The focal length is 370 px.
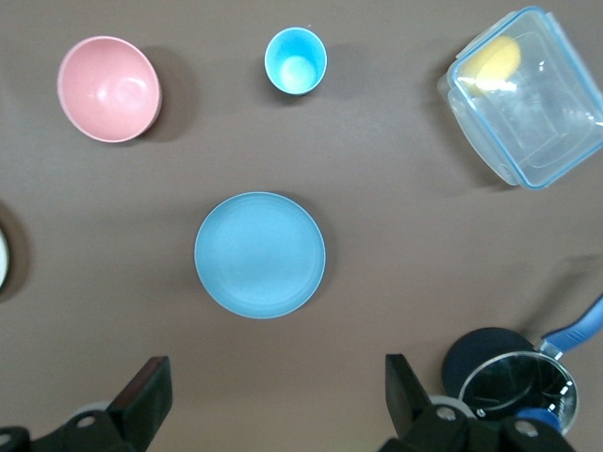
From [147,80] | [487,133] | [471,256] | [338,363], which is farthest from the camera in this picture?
[338,363]

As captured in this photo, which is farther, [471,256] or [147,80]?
[471,256]

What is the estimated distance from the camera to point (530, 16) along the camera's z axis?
17.87 inches

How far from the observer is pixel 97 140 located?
0.54 m

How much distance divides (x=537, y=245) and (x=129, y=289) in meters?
0.64

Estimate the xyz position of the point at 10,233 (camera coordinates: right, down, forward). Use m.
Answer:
(-0.464, 0.009, 0.571)

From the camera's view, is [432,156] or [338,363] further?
[338,363]

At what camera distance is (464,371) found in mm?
528

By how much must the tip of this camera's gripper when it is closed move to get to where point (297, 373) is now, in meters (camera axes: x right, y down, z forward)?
(0.000, 0.183, 0.440)

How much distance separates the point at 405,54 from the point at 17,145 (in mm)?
587

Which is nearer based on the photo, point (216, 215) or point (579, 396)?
point (216, 215)

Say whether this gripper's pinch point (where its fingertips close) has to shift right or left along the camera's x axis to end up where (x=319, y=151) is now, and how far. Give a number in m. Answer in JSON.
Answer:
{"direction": "right", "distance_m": 0.034}

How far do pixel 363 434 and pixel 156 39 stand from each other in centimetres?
70.5

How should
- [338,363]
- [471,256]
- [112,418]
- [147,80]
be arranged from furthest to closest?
1. [338,363]
2. [471,256]
3. [147,80]
4. [112,418]

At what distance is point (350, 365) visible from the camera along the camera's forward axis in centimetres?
60.0

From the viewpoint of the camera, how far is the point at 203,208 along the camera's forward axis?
0.56 meters

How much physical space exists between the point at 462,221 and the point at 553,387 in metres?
0.26

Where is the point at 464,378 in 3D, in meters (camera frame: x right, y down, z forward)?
(0.231, 0.218, 0.522)

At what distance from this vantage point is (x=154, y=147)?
540 mm

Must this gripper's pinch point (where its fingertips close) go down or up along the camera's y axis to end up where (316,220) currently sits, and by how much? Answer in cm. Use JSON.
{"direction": "up", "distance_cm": 7.0}

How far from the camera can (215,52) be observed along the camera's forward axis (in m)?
0.51

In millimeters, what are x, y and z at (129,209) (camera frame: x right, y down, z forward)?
(-269, -28, 560)

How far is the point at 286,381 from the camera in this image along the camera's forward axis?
607mm

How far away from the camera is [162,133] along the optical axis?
1.757 feet

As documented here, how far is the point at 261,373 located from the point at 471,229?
408mm

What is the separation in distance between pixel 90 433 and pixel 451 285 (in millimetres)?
555

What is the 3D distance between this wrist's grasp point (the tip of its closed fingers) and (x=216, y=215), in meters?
0.41
